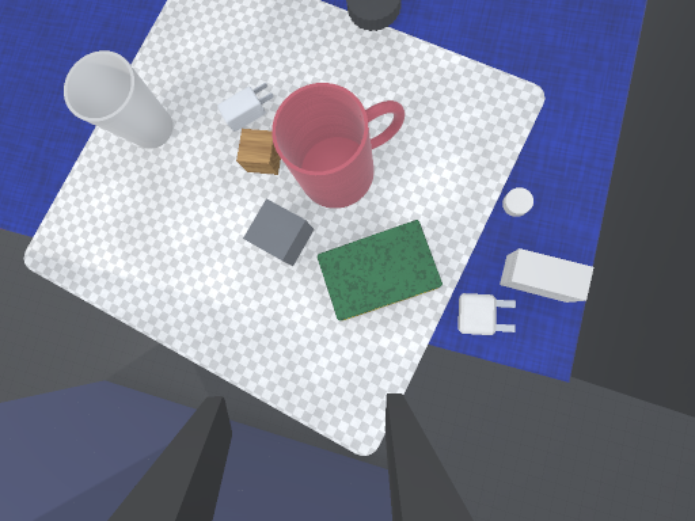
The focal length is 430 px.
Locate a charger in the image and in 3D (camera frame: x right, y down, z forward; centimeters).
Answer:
[482,314], at (12.2, 4.8, 38.6)

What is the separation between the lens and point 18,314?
4.074 feet

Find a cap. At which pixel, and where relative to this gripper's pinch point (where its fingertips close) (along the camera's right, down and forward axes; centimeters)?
(517, 202), offset (16.9, -8.7, 30.9)

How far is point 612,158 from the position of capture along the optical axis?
0.410m

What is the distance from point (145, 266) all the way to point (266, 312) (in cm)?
13.8

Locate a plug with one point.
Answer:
(243, 107)

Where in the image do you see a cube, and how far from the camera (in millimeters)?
(278, 232), 388 millimeters

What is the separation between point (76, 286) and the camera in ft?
1.468

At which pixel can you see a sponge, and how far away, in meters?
(379, 270), 0.384 meters

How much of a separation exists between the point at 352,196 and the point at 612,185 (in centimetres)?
90.5

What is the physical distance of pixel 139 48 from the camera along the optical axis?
1.576ft

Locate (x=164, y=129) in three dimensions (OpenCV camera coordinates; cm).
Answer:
(-18.9, -13.6, 44.4)

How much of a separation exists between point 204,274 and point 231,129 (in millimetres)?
156

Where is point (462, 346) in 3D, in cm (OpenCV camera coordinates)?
(10.7, 8.1, 40.1)

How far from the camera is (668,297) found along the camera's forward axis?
2.342 feet

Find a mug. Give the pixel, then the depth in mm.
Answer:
(329,140), 436 mm

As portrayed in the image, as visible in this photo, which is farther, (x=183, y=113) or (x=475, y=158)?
(x=183, y=113)

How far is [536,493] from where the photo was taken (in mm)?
1036

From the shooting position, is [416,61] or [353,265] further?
[416,61]

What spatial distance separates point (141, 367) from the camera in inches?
46.53

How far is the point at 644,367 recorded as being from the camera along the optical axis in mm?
733

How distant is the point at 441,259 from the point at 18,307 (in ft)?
4.411
